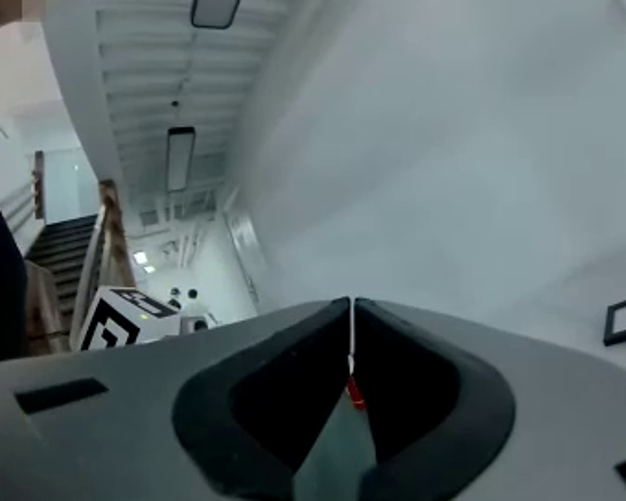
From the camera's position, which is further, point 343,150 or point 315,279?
point 315,279

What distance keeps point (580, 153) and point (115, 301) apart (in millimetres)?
979

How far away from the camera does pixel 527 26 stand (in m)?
0.462

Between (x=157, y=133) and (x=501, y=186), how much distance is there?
265.1cm

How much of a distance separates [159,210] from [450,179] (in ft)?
12.495

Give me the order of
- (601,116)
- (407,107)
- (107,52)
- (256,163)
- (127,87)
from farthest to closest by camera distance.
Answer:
(256,163) → (127,87) → (107,52) → (407,107) → (601,116)

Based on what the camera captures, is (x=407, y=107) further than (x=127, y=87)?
No

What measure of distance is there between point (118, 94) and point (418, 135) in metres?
2.024

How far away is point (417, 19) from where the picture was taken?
0.726 meters

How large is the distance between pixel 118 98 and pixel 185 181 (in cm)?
114.9

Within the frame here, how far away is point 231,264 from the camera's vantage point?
4.048m

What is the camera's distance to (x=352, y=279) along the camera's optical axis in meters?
1.676

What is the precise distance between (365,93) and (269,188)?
134.4 centimetres

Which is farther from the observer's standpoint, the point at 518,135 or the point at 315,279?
the point at 315,279

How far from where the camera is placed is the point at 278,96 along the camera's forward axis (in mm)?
1700

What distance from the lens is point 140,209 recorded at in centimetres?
343.3

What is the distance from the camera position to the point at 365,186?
51.26 inches

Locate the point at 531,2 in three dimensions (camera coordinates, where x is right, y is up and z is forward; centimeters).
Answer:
(60.8, 65.8, 41.5)

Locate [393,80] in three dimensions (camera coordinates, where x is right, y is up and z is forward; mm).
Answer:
(315, 676, 932)

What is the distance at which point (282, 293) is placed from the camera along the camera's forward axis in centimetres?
277.2

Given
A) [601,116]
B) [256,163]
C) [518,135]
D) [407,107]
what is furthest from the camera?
[256,163]

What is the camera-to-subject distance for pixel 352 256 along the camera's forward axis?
5.242ft

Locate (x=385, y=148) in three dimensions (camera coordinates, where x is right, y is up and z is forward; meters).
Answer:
(0.312, 0.435, 1.106)
